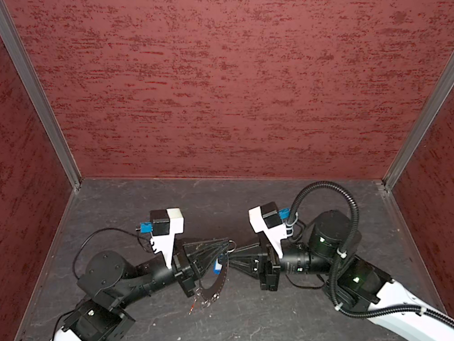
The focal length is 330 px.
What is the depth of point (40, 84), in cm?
97.6
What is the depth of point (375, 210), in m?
1.165
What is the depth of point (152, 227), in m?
0.482
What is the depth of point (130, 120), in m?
1.069
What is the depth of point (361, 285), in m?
0.520
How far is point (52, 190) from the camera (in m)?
1.117
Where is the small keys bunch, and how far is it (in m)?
(230, 293), 0.952 m
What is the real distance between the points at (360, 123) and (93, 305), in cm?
96.8
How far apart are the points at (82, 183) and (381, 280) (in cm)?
109.0
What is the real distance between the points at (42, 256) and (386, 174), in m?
1.262
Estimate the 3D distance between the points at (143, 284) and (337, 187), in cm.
32.8
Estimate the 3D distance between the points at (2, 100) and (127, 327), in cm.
71.1
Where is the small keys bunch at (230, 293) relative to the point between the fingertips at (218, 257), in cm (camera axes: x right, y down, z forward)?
3.5, 15.5, 36.6
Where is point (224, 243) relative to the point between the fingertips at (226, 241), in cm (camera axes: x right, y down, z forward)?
-0.4, 0.4, -0.3
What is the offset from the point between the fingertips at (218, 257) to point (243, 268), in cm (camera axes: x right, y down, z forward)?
4.4, 1.9, 0.0
